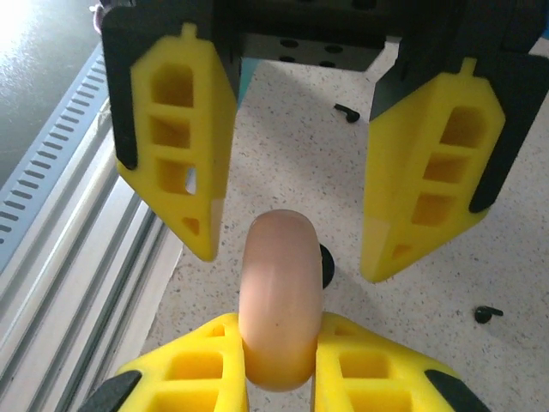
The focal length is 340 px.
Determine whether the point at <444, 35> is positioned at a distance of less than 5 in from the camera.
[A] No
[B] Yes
[B]
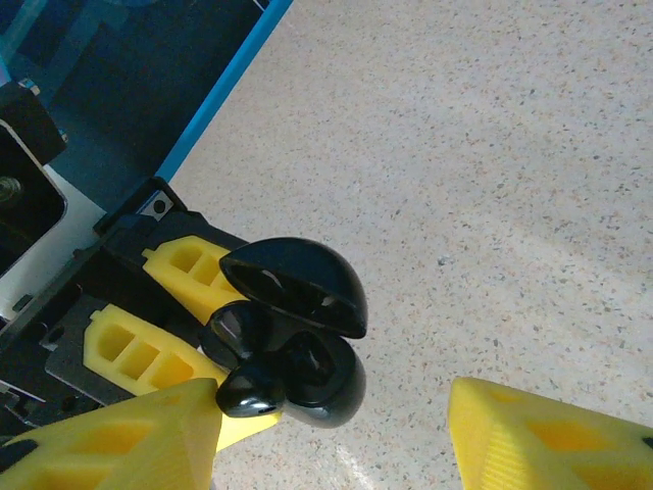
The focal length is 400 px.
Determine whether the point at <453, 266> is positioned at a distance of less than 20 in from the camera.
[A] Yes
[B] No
[A]
